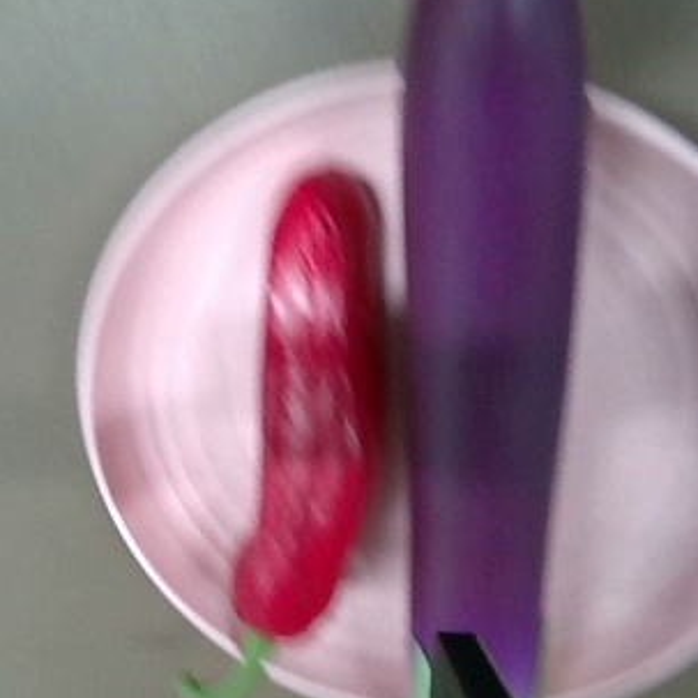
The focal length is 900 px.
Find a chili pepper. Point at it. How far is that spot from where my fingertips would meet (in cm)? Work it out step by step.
Where the fingertips would meet: at (170, 683), depth ≈ 16.4 cm
Chili pepper: at (323, 399), depth ≈ 23.7 cm
Ahead = object depth - fingertip depth = 23.7 - 16.4 = 7.3 cm
Right of the fingertips ≈ 3.6 cm
Down from the fingertips ≈ -4.8 cm
Distance = √(ahead² + right² + down²) = √(7.3² + 3.6² + (-4.8)²) = 9.4 cm
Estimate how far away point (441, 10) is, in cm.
17.2
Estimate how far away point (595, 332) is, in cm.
24.2
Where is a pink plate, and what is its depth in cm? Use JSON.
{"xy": [696, 392], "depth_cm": 23.9}
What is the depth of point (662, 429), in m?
0.246
